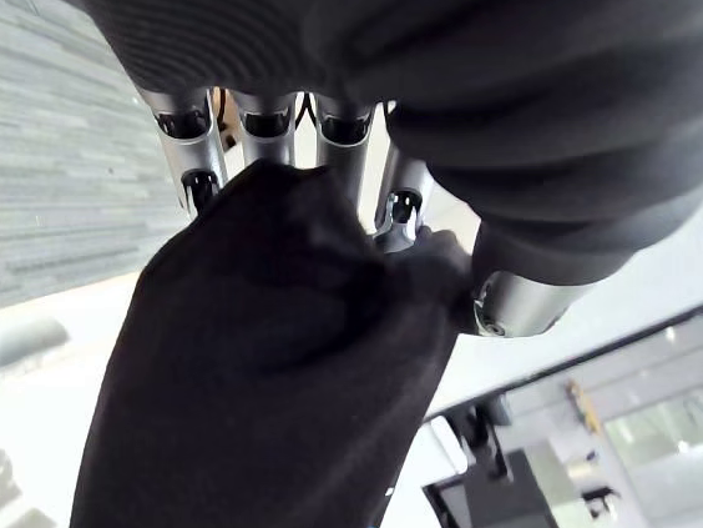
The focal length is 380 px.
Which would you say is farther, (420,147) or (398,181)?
(398,181)

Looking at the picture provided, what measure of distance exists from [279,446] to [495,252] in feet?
0.203

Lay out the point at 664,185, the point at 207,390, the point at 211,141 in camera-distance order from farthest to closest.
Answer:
the point at 211,141
the point at 207,390
the point at 664,185

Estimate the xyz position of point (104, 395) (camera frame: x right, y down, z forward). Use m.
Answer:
(-0.058, 0.031, 0.088)

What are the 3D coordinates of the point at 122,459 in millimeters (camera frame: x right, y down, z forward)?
(-50, 43, 82)

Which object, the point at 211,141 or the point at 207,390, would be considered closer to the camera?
the point at 207,390

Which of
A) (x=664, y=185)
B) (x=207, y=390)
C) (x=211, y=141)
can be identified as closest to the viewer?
(x=664, y=185)

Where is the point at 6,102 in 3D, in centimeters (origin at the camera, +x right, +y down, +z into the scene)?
(-88.7, -41.4, 97.8)

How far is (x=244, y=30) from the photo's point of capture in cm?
6.4

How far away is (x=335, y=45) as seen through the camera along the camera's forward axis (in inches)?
2.40

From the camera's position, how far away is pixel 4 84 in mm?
1001

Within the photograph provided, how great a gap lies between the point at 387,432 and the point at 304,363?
2.6 centimetres

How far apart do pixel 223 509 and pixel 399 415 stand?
0.042m

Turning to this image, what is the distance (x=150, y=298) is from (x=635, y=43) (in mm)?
98

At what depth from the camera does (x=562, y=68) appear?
0.049 m

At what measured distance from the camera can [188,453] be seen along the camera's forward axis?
0.080 m

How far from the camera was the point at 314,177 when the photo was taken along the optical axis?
0.093 m

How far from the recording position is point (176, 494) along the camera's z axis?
0.263ft

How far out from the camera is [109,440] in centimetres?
8.4

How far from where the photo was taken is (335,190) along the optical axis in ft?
0.320

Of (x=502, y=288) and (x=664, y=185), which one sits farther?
(x=502, y=288)

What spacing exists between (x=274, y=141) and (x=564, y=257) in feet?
0.331

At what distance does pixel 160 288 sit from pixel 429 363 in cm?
6.6
